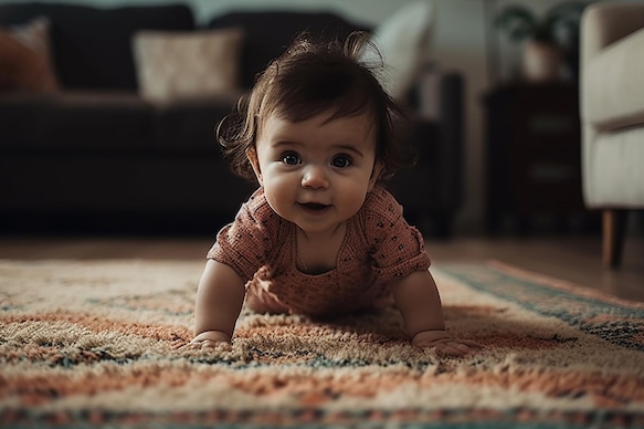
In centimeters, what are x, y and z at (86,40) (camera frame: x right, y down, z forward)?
(-97, -72, 283)

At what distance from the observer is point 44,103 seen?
2270mm

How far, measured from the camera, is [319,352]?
0.69 m

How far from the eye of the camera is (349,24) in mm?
2892

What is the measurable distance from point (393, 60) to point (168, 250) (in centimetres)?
106

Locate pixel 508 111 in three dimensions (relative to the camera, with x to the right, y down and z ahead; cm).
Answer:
(74, -41, 275)

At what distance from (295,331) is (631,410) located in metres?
0.41

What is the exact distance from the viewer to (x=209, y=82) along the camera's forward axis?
2.70 m

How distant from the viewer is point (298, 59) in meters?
0.77

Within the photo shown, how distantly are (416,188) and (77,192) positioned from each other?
3.73 ft

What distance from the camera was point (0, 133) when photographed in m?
2.23

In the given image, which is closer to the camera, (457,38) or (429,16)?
(429,16)

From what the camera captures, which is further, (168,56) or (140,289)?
(168,56)

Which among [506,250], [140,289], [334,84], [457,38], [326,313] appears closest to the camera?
[334,84]

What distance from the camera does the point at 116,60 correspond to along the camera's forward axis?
9.36 ft

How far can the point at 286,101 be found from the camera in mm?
728

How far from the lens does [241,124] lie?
0.86m

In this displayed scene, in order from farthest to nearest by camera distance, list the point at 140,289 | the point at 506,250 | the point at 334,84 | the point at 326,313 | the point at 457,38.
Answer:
the point at 457,38 > the point at 506,250 > the point at 140,289 > the point at 326,313 > the point at 334,84

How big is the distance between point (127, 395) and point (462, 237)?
2.21 m

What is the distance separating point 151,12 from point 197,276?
6.25ft

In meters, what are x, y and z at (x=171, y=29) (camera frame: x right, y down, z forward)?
(-0.64, -0.79, 2.91)

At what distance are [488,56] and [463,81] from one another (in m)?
1.00

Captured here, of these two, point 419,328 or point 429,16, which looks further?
point 429,16
